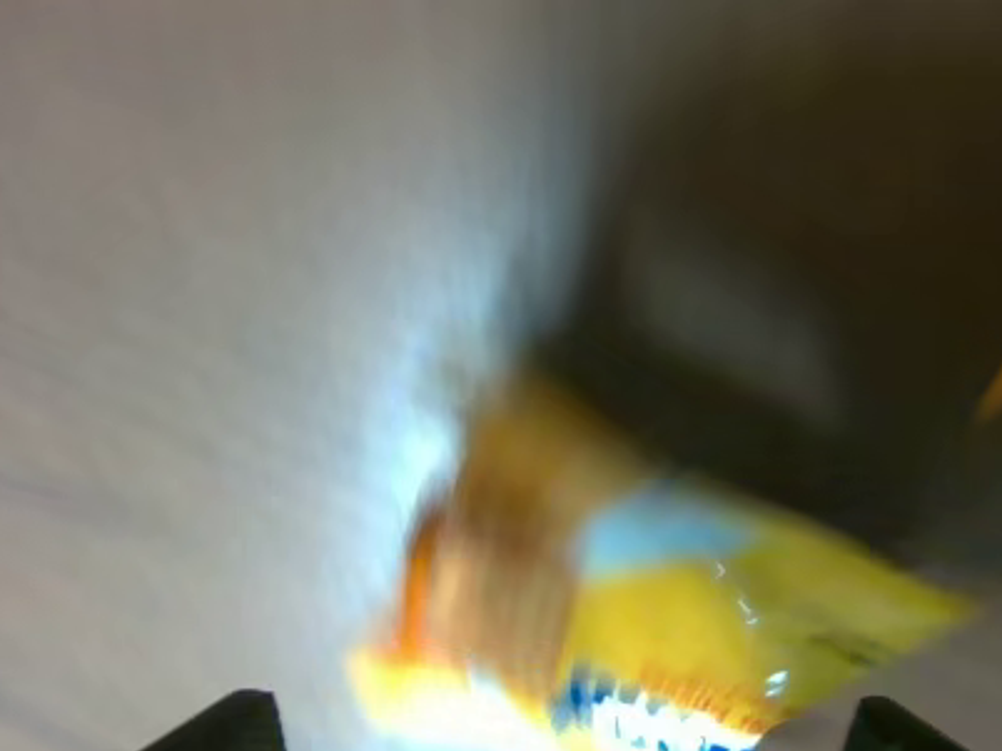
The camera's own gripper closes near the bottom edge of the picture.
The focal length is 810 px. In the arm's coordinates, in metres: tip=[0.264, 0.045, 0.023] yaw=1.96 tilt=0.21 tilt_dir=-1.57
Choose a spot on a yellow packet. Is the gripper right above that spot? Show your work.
Yellow packet: at (641, 677)
Going straight down, the gripper lands at: (577, 643)
Offset right in the image ~ 0.010 m
Offset up in the image ~ -0.003 m
Image right, in the arm's axes = (cos(yaw), sin(yaw)) = (cos(1.96), sin(1.96)) = (-0.379, 0.925)
Image up, in the arm's axes = (-sin(yaw), cos(yaw)) = (-0.925, -0.379)
Move = offset right * image right + offset up * image up = 0.010 * (-0.379, 0.925) + (-0.003) * (-0.925, -0.379) = (-0.001, 0.010) m
Goal = tip + move = (0.264, 0.045) + (-0.001, 0.010) = (0.263, 0.055) m
Length of the move = sqrt((-0.001)**2 + 0.010**2) = 0.010 m
Lined up (within 0.02 m)? 0.010 < 0.02, so yes
